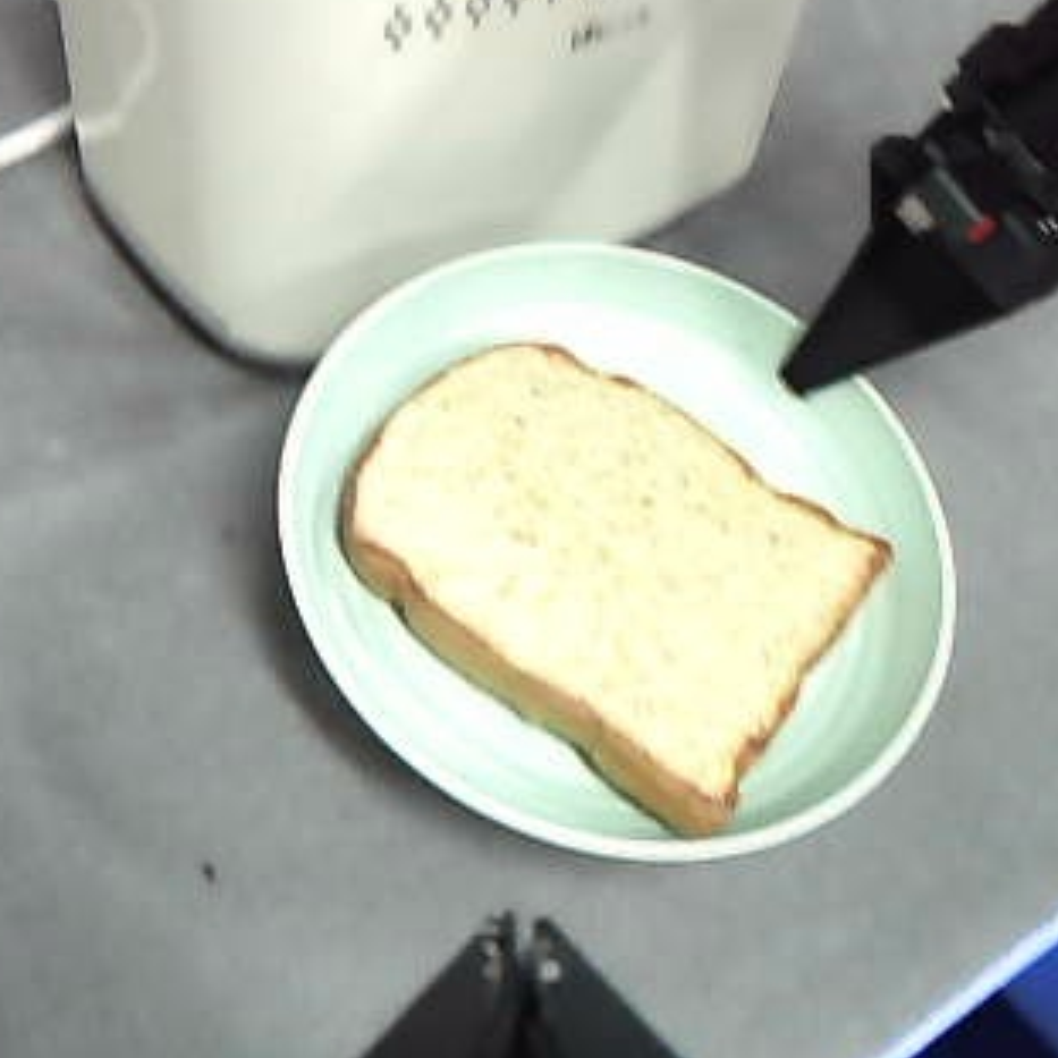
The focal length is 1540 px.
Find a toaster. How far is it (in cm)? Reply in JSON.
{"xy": [423, 45], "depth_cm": 43.6}
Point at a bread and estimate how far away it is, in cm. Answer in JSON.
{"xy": [603, 566], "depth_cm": 47.5}
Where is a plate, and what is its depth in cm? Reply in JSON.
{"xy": [869, 692], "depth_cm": 47.5}
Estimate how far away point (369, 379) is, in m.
0.498
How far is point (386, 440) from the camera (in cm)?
48.9
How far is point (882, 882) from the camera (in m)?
0.466
